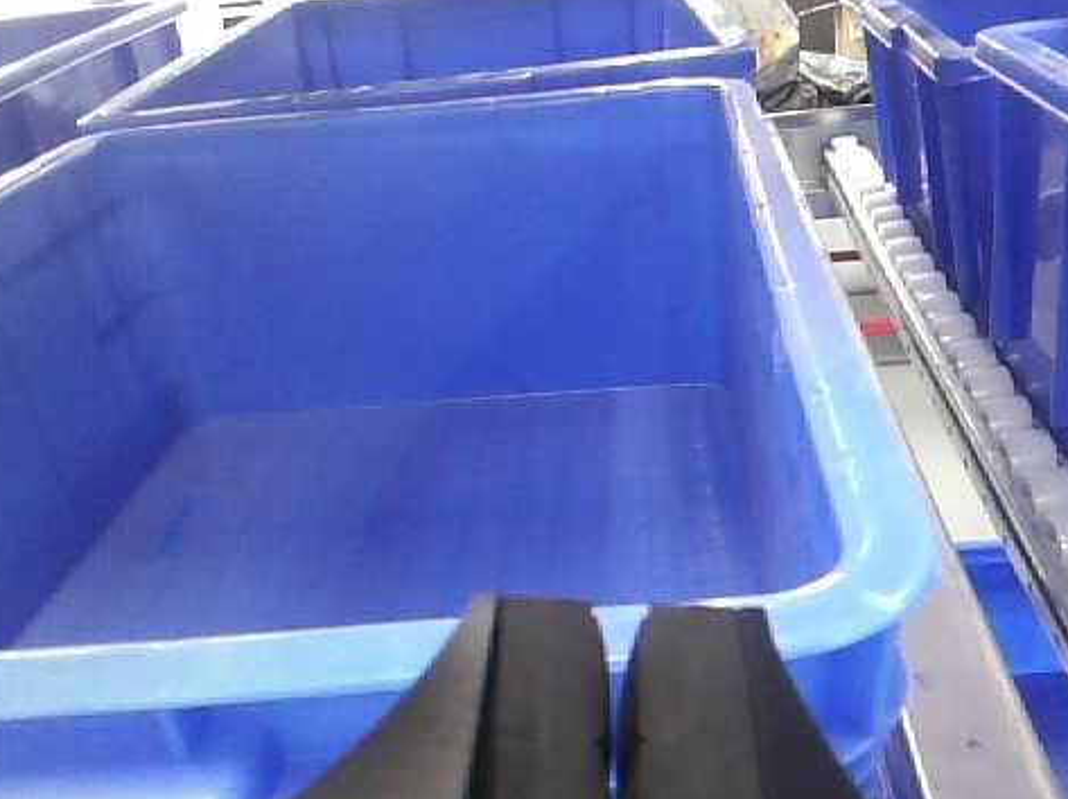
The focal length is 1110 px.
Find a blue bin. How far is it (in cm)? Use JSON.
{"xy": [594, 28], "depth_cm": 100.1}
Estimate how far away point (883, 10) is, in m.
0.74
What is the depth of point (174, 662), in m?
0.17
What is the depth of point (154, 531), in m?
0.52
